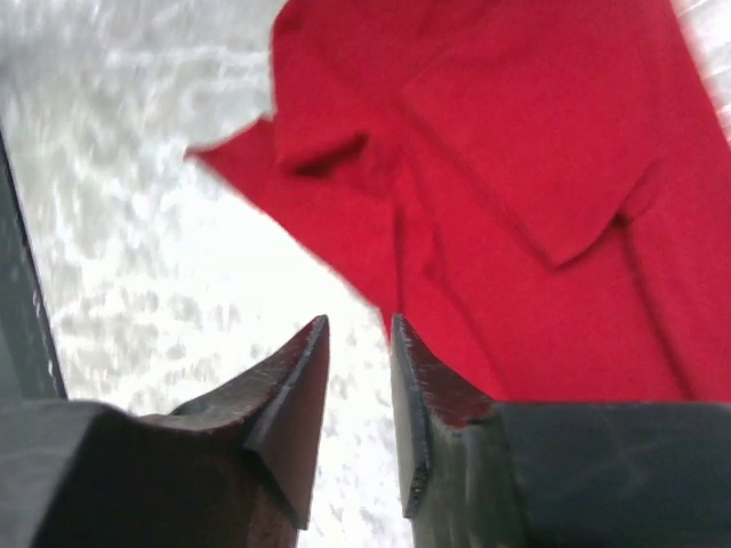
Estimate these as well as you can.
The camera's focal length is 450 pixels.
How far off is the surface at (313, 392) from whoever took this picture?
About 11.5 cm
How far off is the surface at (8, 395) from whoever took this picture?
About 39.0 cm
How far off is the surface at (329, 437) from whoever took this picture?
About 34.8 cm
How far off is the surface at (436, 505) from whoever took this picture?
About 6.1 cm
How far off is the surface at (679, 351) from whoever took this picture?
About 30.6 cm
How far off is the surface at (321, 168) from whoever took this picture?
About 34.0 cm
